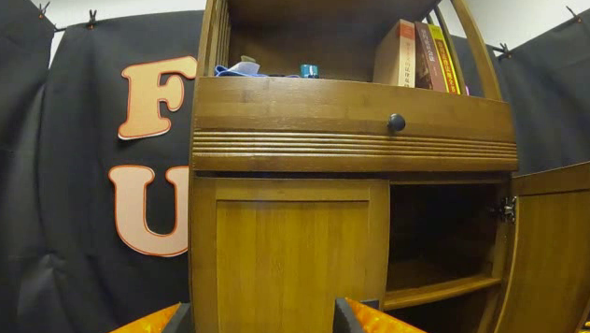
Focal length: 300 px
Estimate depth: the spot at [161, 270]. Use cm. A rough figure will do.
I'd estimate 82 cm.

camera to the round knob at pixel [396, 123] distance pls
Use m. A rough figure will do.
The camera is 0.41 m from the round knob at pixel [396, 123].

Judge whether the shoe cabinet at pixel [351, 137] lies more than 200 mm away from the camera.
yes

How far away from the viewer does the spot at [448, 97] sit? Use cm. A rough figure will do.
Its depth is about 45 cm.

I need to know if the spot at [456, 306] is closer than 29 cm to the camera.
no

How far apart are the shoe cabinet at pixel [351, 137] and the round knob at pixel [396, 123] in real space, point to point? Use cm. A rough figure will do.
approx 7 cm

